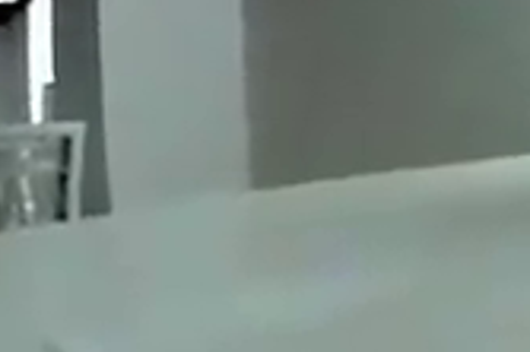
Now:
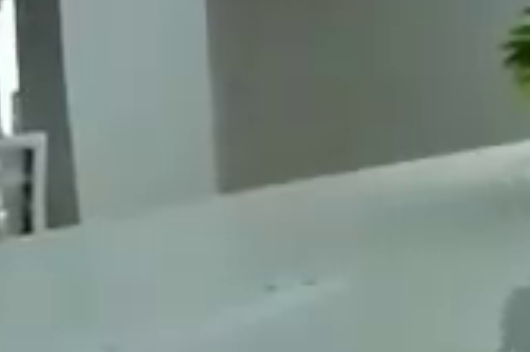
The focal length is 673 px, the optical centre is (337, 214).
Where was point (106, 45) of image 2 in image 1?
[143, 39]
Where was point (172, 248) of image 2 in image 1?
[219, 240]
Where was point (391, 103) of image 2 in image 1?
[427, 106]
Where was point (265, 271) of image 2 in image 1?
[316, 265]
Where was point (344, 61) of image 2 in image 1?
[380, 63]
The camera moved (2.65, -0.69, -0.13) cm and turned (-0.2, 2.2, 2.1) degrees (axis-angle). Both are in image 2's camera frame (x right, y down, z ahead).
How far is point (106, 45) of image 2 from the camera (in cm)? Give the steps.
Same point in image 1: (143, 39)
Lens distortion: too large to triangulate
Depth ≈ 267.5 cm
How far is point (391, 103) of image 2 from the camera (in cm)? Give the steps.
Same point in image 1: (427, 106)
Lens distortion: small
With the camera's turn undone = (427, 106) rotated by (0.2, -2.2, -2.1) degrees = (397, 101)
Parallax in x = 397 - 391 = 6 px, too small to triangulate
Depth ≈ 305.0 cm
